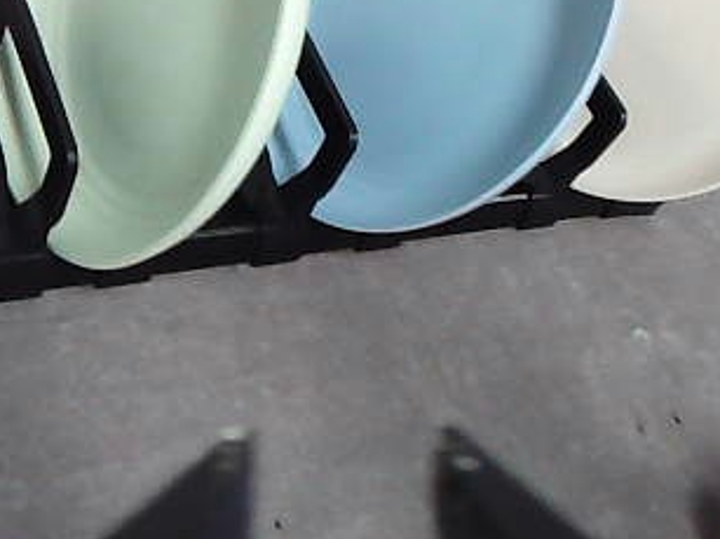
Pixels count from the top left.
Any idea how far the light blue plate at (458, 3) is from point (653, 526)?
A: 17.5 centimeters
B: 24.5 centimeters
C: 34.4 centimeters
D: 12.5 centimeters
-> B: 24.5 centimeters
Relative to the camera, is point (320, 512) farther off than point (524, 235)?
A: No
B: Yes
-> A: No
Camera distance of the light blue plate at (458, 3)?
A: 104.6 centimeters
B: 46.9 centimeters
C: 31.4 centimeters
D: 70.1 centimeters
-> B: 46.9 centimeters
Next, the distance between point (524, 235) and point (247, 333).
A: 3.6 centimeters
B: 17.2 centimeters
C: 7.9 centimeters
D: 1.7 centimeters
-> B: 17.2 centimeters
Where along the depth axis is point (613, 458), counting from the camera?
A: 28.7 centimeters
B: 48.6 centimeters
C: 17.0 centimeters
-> B: 48.6 centimeters
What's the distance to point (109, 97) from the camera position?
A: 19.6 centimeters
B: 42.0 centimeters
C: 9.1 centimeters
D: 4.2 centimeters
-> B: 42.0 centimeters
